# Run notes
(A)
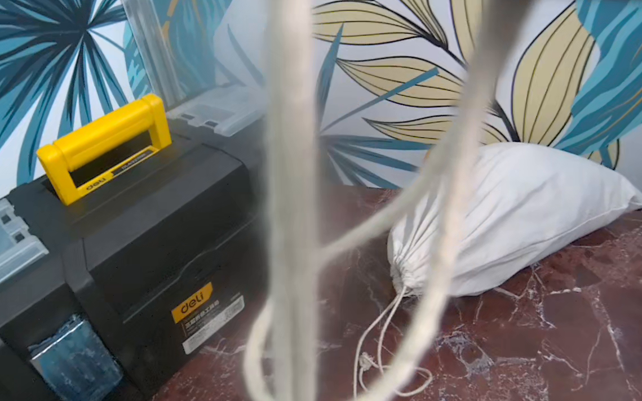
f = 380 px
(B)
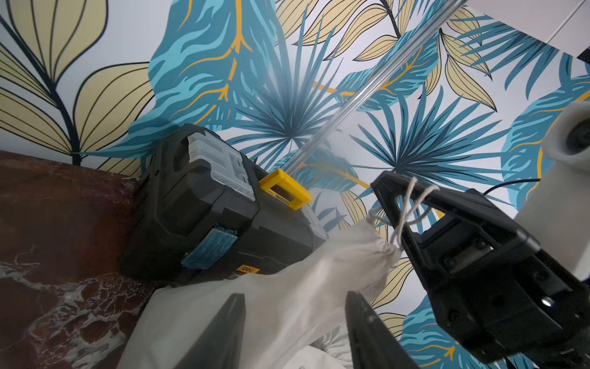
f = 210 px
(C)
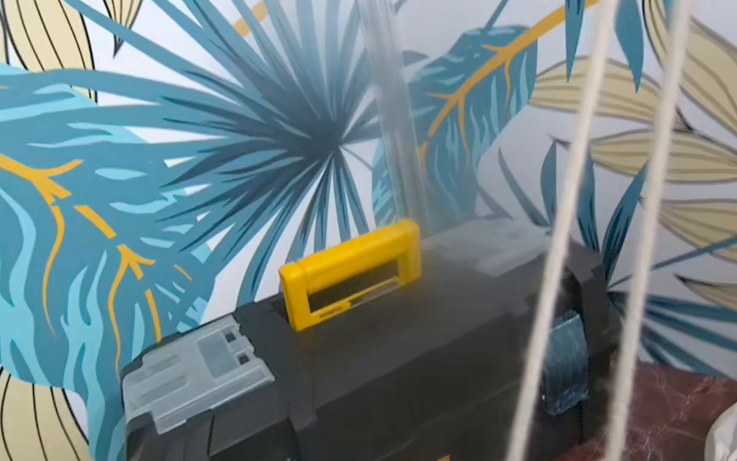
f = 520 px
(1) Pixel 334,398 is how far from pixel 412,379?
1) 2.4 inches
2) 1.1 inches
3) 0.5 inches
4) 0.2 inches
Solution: 1
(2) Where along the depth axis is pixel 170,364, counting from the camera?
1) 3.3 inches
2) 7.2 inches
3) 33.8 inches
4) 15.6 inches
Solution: 4
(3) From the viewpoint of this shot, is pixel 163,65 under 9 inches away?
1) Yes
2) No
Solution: 2
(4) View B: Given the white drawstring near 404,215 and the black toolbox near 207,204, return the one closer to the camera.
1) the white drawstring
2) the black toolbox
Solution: 1
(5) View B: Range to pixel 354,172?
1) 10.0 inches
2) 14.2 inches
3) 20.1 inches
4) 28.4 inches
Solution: 4
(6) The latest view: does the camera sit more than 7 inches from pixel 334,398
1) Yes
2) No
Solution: 1
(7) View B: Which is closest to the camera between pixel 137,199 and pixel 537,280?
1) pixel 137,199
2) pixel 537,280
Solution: 2
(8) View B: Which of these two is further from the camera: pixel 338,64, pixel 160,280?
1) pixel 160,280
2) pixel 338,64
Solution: 2
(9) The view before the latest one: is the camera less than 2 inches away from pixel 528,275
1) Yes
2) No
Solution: 2
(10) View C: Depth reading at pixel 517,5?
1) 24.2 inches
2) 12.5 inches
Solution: 1
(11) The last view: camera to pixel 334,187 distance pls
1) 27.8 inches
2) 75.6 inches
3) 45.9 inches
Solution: 1
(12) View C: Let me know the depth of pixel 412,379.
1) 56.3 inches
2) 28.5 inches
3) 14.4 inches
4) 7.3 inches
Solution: 3
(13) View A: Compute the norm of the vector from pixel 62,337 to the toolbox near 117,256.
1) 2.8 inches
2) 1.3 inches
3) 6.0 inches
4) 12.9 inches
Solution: 1
